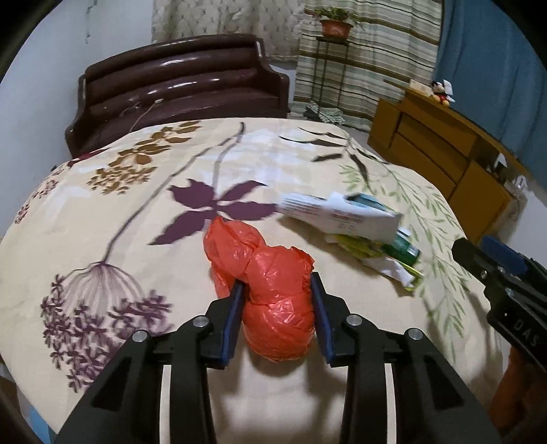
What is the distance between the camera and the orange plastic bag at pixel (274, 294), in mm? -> Around 94 mm.
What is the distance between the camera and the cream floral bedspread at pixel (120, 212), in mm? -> Around 187 mm.
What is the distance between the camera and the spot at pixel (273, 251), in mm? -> Around 110 mm.
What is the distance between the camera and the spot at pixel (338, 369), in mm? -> Around 110 mm.
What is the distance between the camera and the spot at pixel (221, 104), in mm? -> Around 1343 mm.
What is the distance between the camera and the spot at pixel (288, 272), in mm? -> Around 103 mm.
